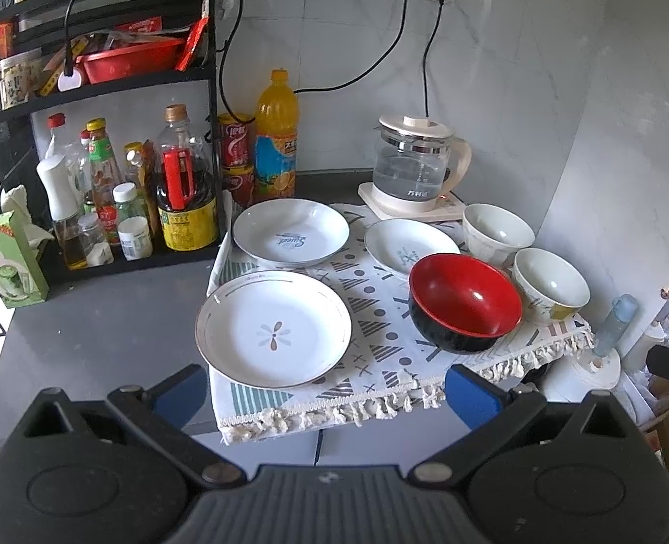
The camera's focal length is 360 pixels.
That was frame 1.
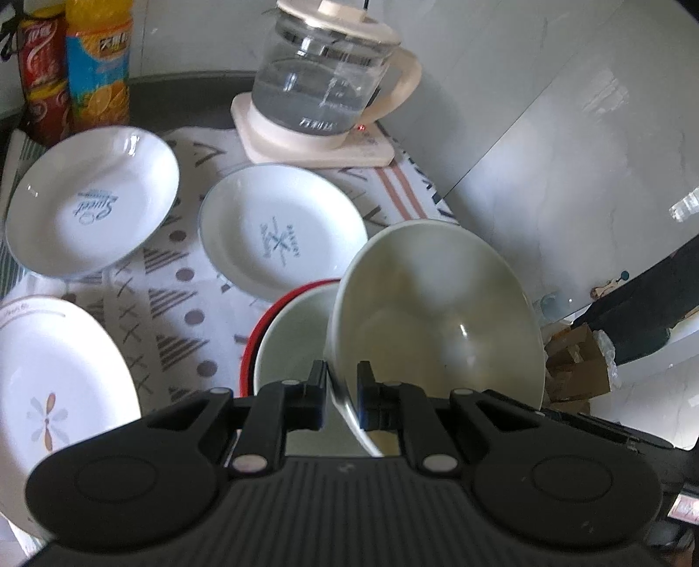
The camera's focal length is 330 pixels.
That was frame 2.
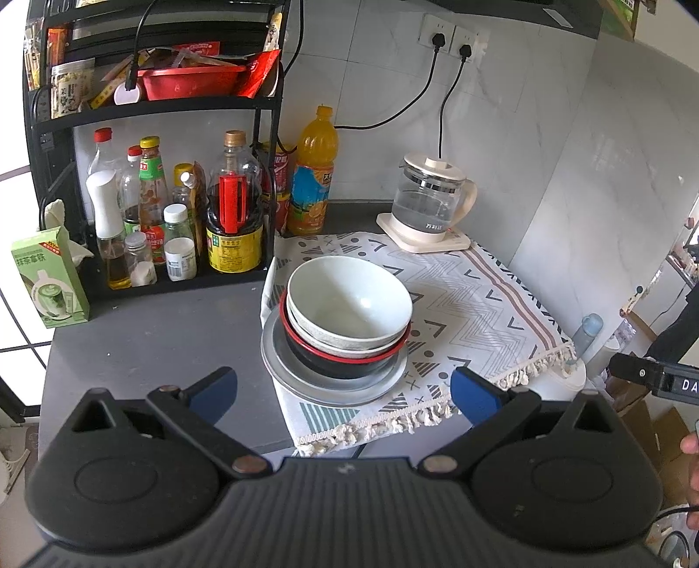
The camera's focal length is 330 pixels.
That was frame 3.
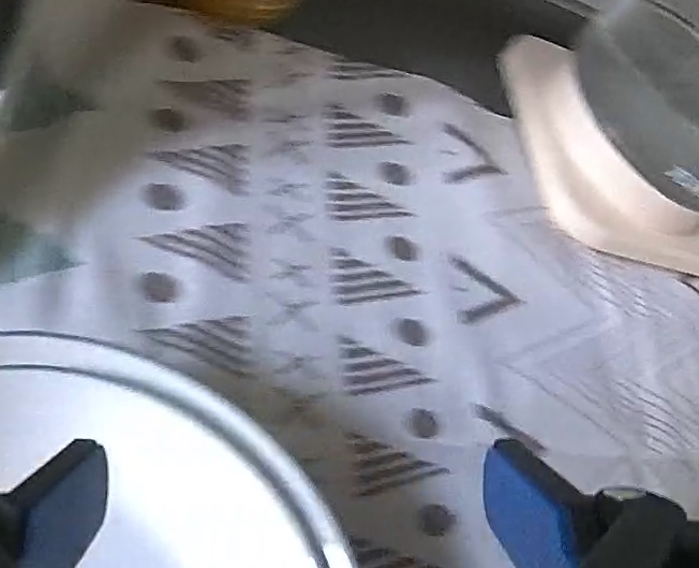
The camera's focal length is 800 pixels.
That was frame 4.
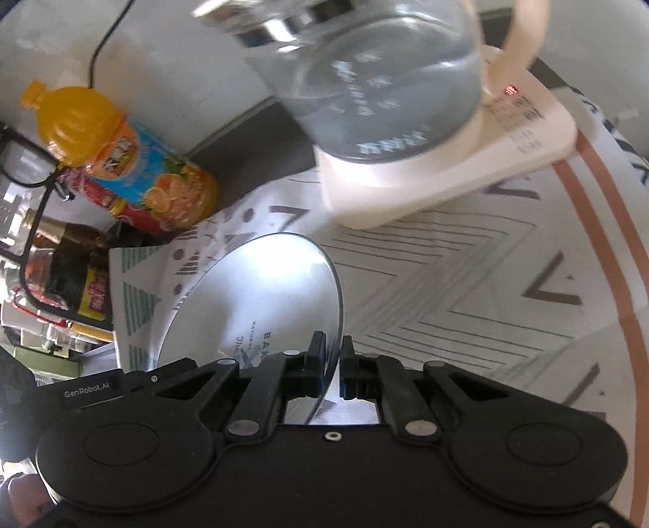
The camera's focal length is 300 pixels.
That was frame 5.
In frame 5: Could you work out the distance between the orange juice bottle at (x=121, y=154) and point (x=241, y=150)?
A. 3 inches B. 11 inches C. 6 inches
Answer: C. 6 inches
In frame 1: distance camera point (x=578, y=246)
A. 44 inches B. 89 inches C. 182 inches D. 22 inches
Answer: A. 44 inches
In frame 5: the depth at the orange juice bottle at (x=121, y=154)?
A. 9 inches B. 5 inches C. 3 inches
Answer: A. 9 inches
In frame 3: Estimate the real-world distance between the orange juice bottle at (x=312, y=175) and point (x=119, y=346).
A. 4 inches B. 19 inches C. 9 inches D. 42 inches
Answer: B. 19 inches
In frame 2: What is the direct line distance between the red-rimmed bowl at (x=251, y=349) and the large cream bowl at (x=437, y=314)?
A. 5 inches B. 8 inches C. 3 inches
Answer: A. 5 inches
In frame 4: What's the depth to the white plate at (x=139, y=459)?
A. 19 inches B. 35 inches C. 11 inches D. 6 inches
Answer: C. 11 inches
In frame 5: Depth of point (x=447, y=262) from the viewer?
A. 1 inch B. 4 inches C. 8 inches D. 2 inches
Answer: C. 8 inches
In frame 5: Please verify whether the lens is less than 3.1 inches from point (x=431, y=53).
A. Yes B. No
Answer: B. No
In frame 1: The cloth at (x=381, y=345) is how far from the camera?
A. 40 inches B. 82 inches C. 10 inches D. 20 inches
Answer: D. 20 inches
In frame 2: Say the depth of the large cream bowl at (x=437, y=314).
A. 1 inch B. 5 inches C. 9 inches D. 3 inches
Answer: C. 9 inches
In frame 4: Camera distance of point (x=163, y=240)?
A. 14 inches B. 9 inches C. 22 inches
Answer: A. 14 inches
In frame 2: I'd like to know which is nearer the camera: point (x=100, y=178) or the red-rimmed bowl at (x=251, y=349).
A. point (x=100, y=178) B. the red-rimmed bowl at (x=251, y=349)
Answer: B. the red-rimmed bowl at (x=251, y=349)
